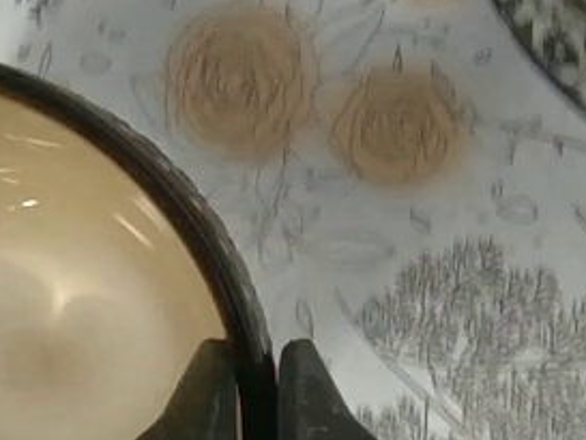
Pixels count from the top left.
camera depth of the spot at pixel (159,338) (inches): 6.8
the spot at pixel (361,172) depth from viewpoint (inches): 8.7
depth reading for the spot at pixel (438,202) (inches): 8.5
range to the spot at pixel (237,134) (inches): 9.0
